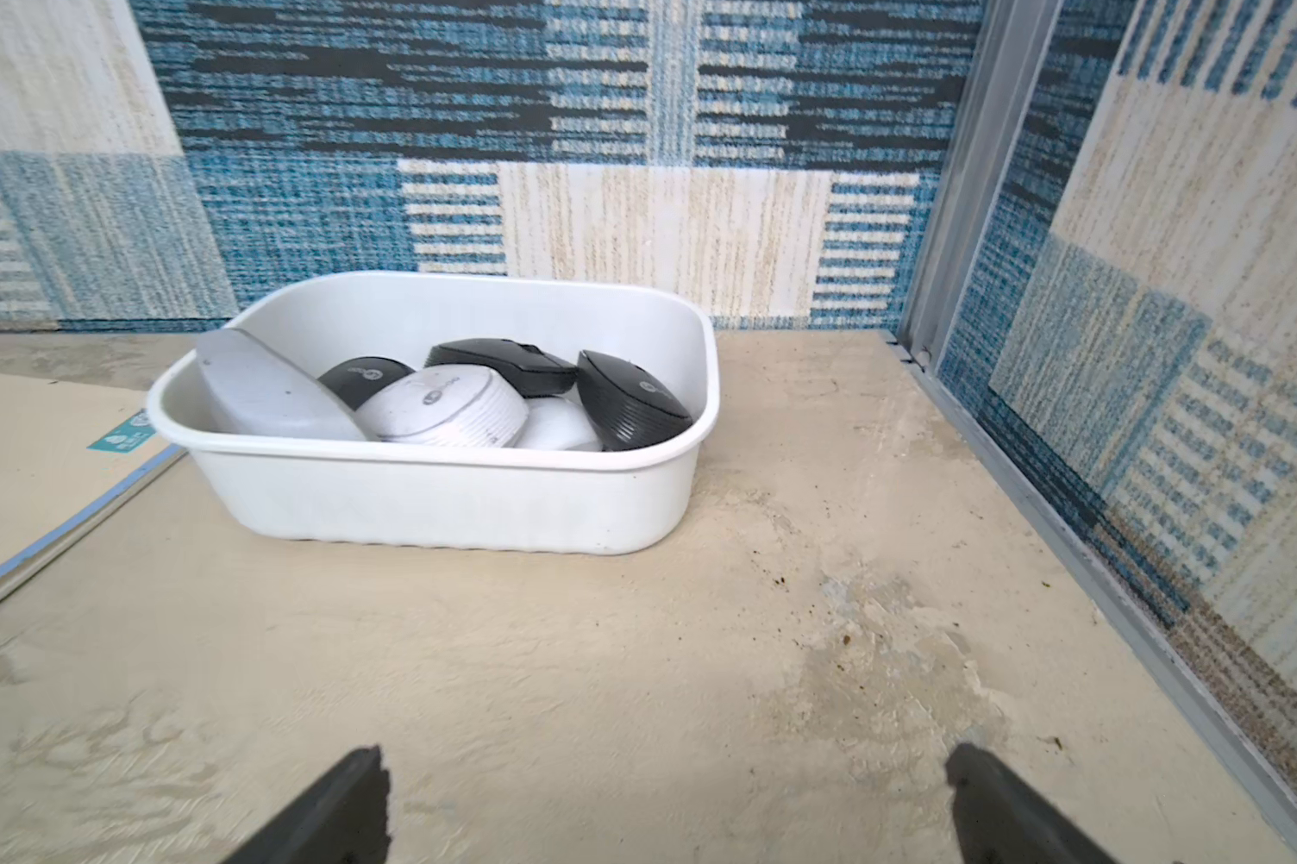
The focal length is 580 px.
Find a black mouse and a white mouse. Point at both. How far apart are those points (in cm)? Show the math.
Black mouse: pixel (633, 403), depth ≈ 29.8 cm
White mouse: pixel (442, 409), depth ≈ 26.1 cm
Difference in the image plane ≈ 8.3 cm
Depth difference = 29.8 - 26.1 = 3.7 cm
Straight-line distance = √(difference in the image plane² + depth difference²) = √(8.3² + 3.7²) = 9.1 cm
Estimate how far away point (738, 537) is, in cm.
30.0
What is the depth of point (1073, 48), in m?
0.372
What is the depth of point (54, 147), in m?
0.398
